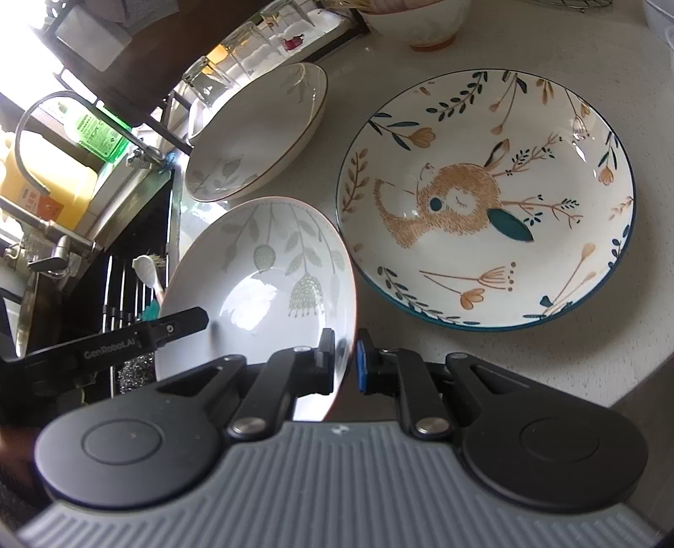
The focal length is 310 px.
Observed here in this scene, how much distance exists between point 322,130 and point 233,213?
123mm

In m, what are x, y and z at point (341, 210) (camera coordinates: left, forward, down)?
(0.000, 0.191, -0.030)

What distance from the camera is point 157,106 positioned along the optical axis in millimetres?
368

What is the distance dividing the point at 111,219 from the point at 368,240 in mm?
588

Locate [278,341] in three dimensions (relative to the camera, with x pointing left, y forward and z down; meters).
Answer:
(0.041, 0.193, 0.052)

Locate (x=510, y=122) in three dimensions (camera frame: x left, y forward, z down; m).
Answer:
(-0.119, 0.180, -0.097)

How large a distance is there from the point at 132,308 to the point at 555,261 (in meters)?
0.609

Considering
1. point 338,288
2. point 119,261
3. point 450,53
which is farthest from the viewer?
point 119,261

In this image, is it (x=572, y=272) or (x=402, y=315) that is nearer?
(x=572, y=272)

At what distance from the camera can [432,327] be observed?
0.168 metres

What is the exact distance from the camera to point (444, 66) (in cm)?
24.3

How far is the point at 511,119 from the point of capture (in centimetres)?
18.0

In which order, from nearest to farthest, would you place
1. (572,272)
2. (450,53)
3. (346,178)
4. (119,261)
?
(572,272) → (346,178) → (450,53) → (119,261)

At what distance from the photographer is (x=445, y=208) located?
0.184m

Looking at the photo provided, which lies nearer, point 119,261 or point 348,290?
point 348,290

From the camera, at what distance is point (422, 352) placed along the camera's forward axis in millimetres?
166

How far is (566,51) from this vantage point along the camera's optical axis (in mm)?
187

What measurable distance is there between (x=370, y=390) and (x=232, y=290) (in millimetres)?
171

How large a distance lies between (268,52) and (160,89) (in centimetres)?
17.0

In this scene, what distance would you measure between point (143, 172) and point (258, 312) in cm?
48.8

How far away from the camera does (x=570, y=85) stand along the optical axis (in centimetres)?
17.5

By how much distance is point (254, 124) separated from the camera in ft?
1.095
